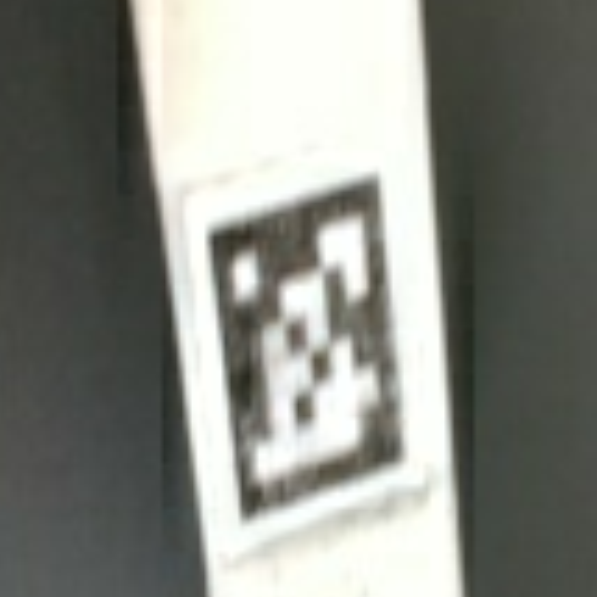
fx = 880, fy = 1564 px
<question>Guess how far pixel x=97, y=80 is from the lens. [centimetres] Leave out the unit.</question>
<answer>12.6</answer>
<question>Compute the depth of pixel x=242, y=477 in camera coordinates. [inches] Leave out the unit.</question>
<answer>4.0</answer>
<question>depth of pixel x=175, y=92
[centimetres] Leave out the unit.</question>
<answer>9.6</answer>
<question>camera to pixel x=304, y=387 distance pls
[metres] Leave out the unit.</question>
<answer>0.101</answer>
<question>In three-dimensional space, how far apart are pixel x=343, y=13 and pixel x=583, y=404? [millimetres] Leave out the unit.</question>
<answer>63</answer>
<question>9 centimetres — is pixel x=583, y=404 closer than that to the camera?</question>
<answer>No</answer>
